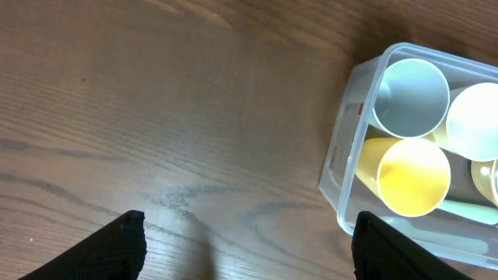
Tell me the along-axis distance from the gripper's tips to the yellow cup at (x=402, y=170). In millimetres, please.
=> That'd be 195 millimetres.
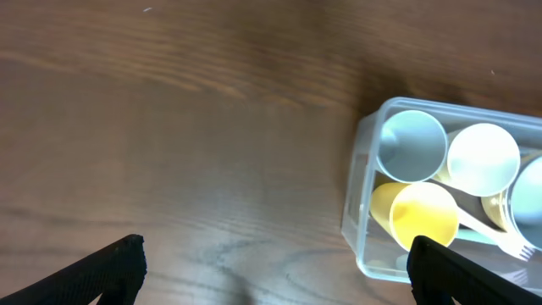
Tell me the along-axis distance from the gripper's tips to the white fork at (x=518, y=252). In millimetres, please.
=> That'd be 203 millimetres.
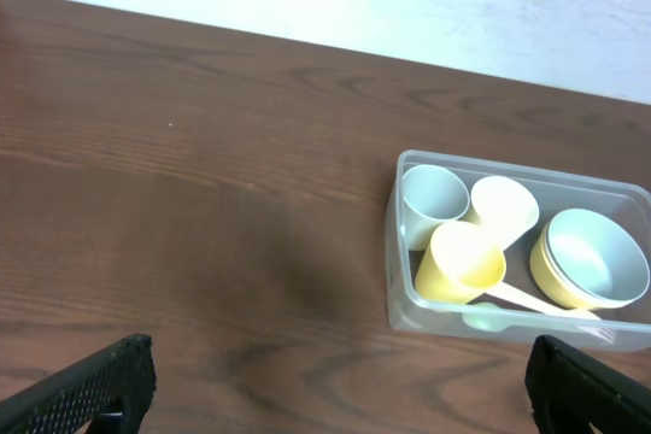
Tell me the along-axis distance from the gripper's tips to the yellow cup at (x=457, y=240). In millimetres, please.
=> That'd be 283 millimetres.
